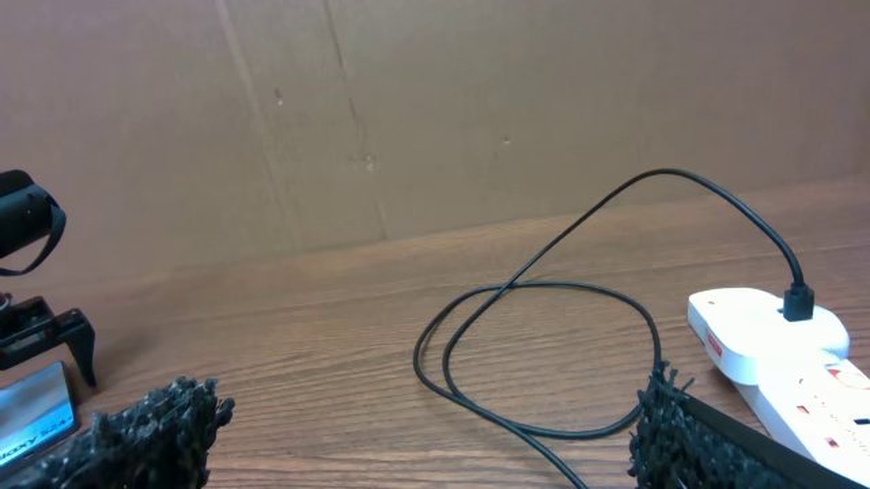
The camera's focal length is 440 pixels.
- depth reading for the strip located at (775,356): 26.4 cm
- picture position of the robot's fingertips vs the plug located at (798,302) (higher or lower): lower
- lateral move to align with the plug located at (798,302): right 22.3 cm
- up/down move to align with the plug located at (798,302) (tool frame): down 7.2 cm
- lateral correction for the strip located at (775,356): right
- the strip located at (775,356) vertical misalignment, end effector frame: down 10.1 cm
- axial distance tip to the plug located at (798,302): 15.7 cm
